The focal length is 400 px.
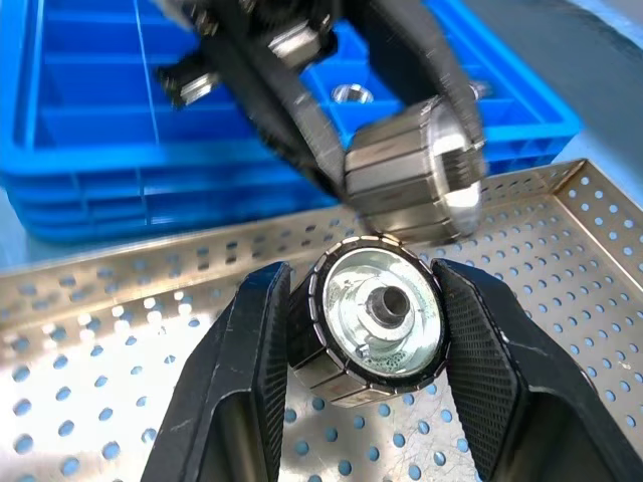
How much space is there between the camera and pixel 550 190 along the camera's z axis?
0.30 metres

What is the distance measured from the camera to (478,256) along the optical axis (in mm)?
254

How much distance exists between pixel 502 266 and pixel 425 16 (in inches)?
7.20

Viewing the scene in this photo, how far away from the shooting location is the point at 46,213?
0.17 meters

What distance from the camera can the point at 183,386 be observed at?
62 mm

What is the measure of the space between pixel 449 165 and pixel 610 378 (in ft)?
0.66

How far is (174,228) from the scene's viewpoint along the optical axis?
209 mm

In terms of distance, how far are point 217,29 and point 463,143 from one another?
80 millimetres

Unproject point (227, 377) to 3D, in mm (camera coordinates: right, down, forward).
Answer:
(-13, 21, 60)

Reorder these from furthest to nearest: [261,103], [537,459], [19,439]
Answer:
[19,439] → [261,103] → [537,459]

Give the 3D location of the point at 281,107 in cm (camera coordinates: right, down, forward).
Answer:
(-1.0, -3.7, 11.2)

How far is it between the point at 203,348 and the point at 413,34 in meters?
0.10

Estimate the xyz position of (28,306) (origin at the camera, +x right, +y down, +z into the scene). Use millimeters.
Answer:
(-119, 28, 162)

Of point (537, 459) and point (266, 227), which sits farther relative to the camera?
point (266, 227)

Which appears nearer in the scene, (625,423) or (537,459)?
(537,459)

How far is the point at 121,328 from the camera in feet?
0.57

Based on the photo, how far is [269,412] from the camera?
0.06 m

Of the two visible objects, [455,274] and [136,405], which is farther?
[136,405]

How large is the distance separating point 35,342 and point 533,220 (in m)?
0.31

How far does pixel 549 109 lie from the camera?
0.29 metres

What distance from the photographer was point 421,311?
90 mm

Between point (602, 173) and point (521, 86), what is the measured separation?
0.09 metres

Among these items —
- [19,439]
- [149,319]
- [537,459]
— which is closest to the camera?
[537,459]
